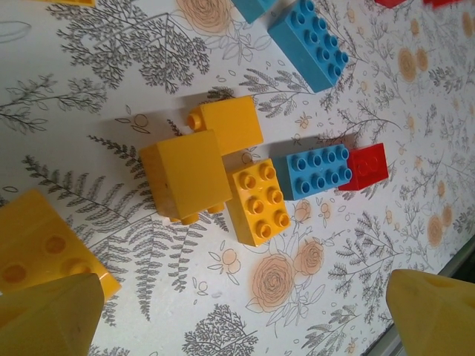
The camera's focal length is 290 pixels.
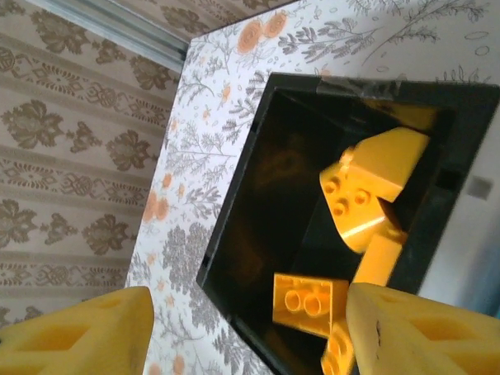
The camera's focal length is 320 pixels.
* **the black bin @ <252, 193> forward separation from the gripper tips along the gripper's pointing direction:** 110 mm.
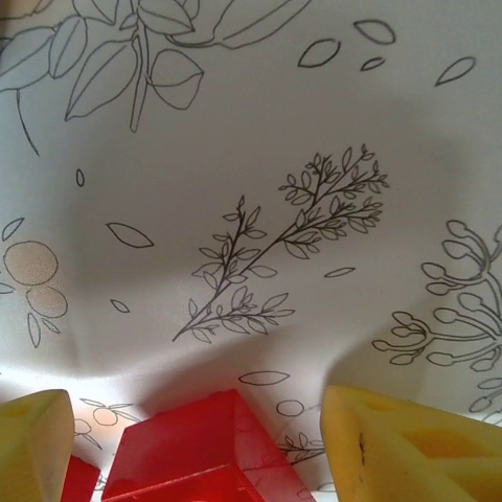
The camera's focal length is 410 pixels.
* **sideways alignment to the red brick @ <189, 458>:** 2 mm left.
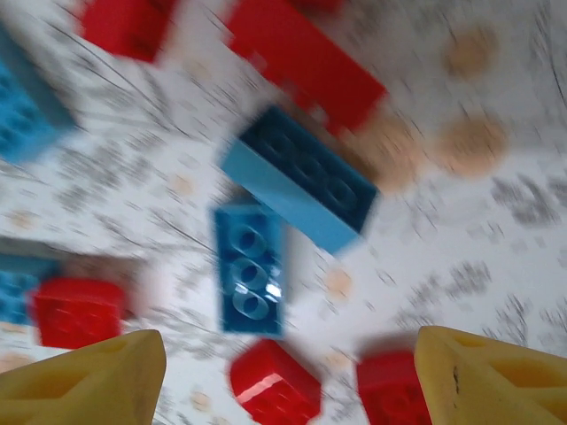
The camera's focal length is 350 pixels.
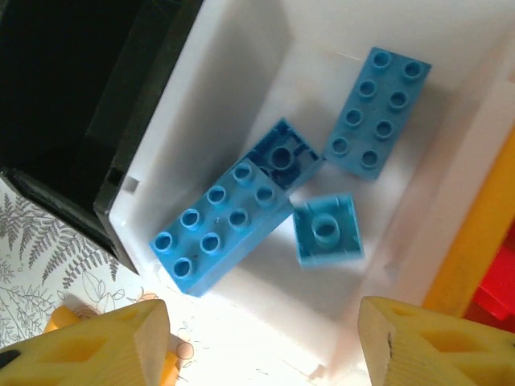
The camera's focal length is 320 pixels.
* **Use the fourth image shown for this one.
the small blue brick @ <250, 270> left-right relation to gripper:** Left.
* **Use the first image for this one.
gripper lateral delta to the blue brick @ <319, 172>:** 56 mm right.
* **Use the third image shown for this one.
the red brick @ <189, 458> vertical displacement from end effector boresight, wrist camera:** 1 mm down.
